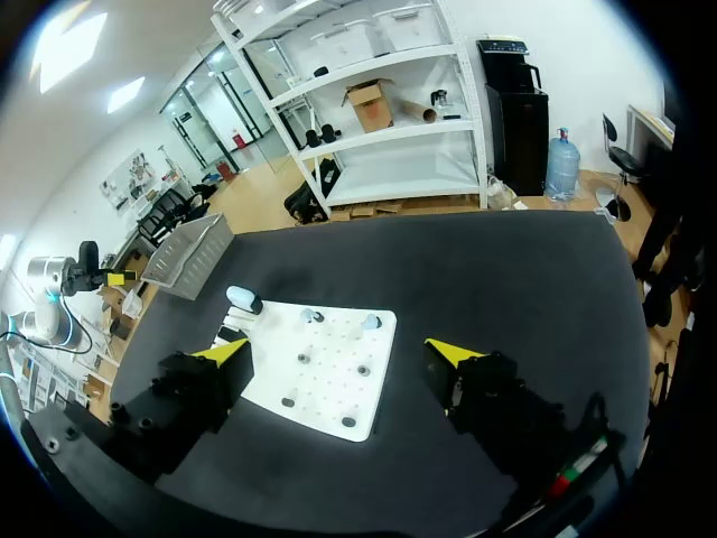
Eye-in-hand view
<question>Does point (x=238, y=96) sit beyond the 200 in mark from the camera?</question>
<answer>nope</answer>
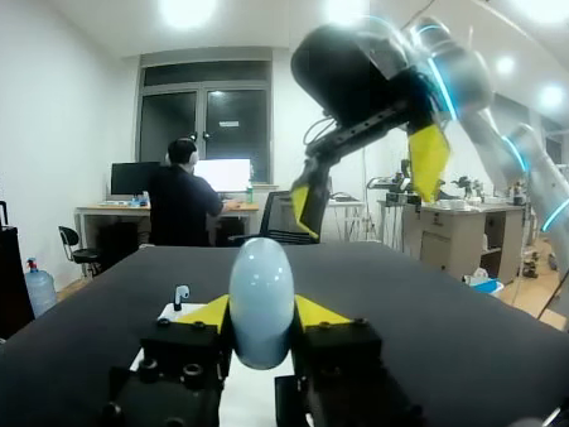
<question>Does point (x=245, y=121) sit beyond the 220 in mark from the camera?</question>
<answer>nope</answer>
